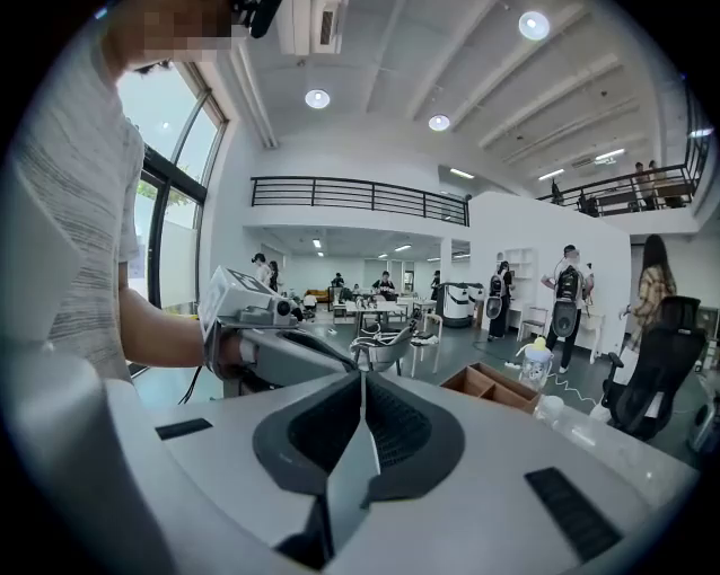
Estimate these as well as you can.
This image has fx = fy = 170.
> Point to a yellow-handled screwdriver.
The camera can't see the yellow-handled screwdriver from here.
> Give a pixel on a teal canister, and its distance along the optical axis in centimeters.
I don't see a teal canister.
